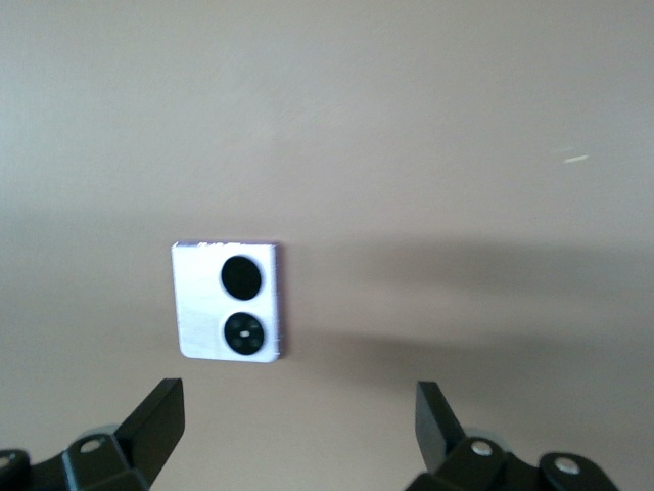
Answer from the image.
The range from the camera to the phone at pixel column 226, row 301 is 283 mm.
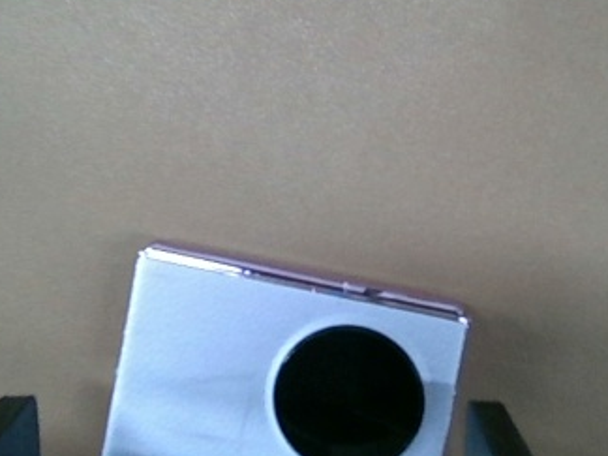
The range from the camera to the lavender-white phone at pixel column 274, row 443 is 165 mm.
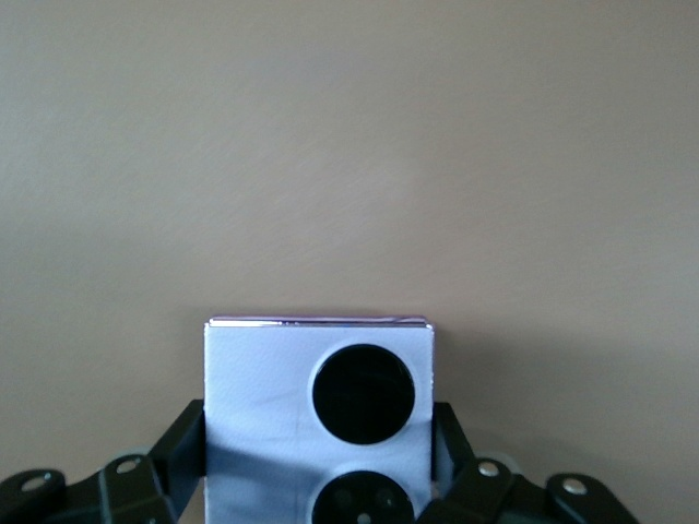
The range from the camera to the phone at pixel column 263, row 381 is 137 mm.
